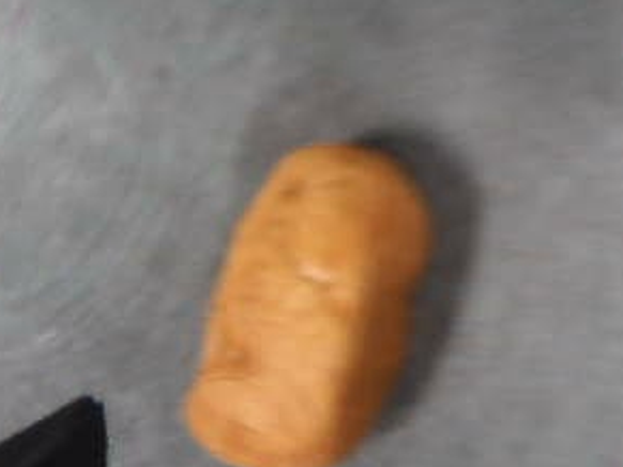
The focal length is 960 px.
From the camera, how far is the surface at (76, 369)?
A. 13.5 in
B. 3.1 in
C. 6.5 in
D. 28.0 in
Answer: A.
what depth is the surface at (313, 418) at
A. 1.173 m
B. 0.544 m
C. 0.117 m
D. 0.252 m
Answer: D.
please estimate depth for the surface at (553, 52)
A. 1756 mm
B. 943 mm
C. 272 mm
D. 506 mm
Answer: C.
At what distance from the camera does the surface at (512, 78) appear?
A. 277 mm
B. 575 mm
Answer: A.
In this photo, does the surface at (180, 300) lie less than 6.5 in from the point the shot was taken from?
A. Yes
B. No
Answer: B.
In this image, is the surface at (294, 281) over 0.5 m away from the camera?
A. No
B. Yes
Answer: A.
